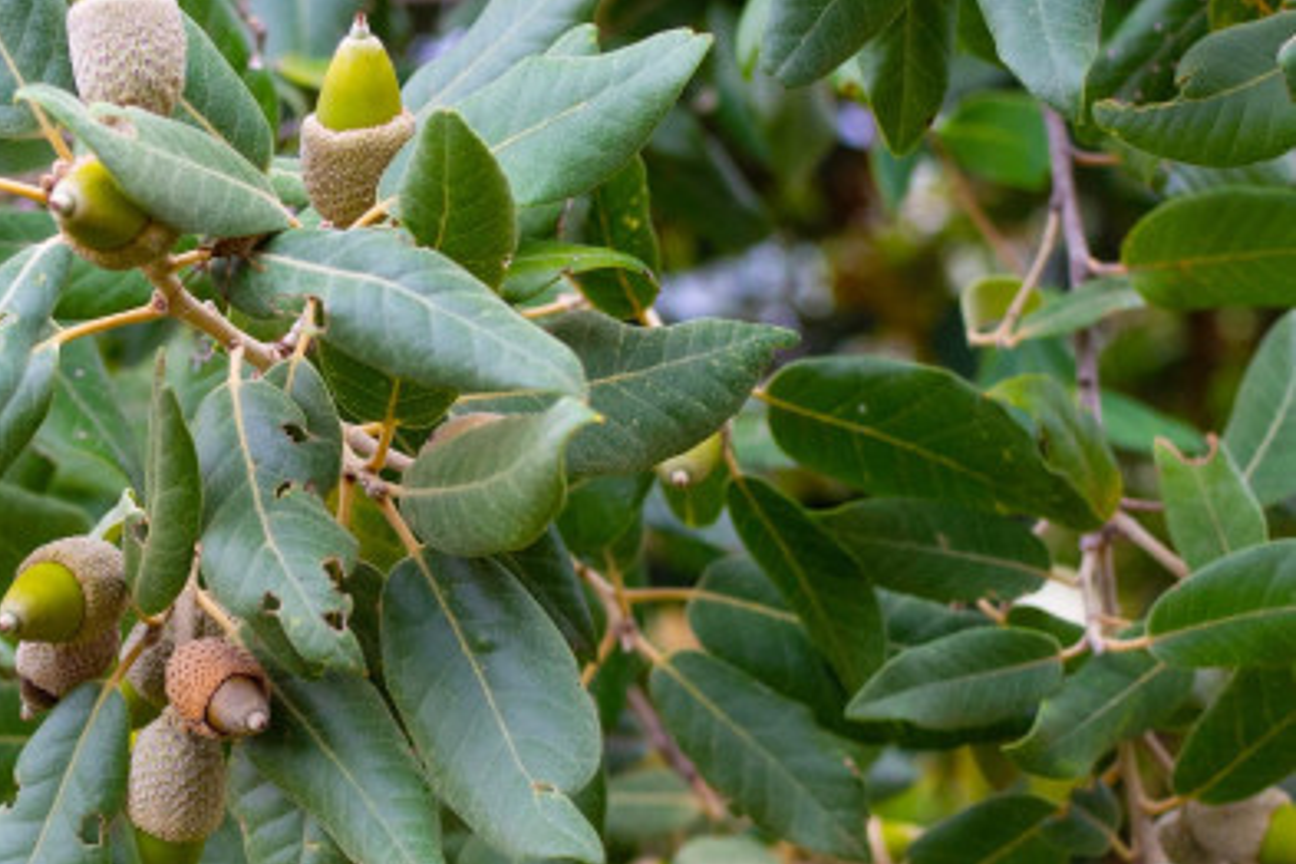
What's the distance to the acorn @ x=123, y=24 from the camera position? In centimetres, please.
33.1 cm
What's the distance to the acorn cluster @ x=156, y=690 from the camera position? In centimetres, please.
35.5 cm
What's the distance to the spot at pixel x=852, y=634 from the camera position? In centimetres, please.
41.2 cm
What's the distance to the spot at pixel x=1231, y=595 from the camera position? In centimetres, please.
37.5 cm
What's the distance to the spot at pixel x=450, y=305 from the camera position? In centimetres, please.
31.4 cm
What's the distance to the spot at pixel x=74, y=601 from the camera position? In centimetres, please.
34.4 cm
